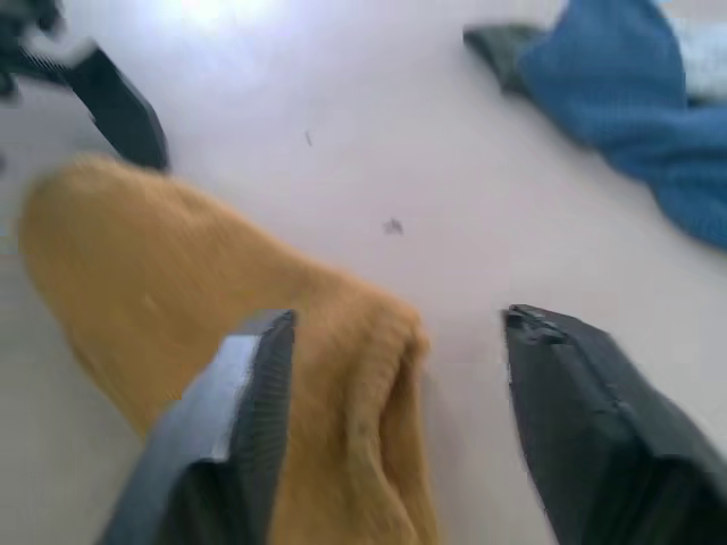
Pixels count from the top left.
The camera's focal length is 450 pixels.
Camera distance of the cuff at (364, 341) (centimetres)? Roughly is fine. Digits only.
13
dist the point at (116, 119) to the cuff at (364, 341) (centimetres)? Roughly is fine. Digits only.
17
Camera-to-point at (531, 327) range (centimetres)? Roughly is fine. Digits only.
9
10 centimetres: is the point at (159, 182) farther than that from the camera? Return a boolean.
True
How far away does the point at (661, 192) sit from the point where this was shot (centimetres)? Roughly is fine. Digits only.
23
Find the depth of the point at (668, 166). Use centimetres. Roughly is fine. Digits only.
23
